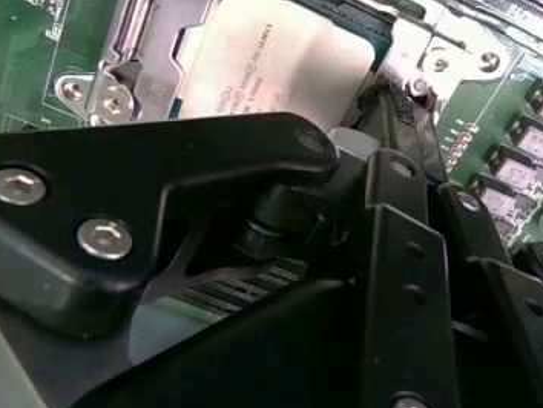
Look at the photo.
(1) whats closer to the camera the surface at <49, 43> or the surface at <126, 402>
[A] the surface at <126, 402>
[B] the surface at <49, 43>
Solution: [A] the surface at <126, 402>
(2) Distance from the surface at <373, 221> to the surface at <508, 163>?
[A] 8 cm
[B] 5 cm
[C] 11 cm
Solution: [A] 8 cm
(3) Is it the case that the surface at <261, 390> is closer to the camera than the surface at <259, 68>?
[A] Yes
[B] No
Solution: [A] Yes
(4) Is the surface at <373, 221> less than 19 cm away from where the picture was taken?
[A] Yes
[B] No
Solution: [A] Yes
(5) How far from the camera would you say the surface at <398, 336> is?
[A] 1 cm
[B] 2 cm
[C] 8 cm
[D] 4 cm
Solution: [C] 8 cm
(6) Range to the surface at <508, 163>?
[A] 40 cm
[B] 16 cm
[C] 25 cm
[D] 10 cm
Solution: [B] 16 cm
